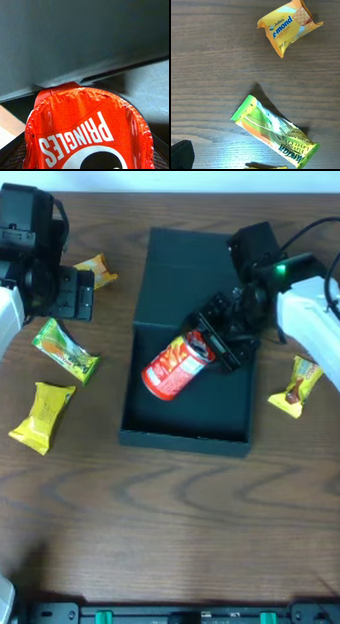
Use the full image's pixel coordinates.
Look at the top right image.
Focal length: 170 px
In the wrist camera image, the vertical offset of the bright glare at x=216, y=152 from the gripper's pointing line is 4.8 inches down.
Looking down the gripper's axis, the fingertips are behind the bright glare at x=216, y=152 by 4.5 inches.
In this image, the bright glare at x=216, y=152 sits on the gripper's left.
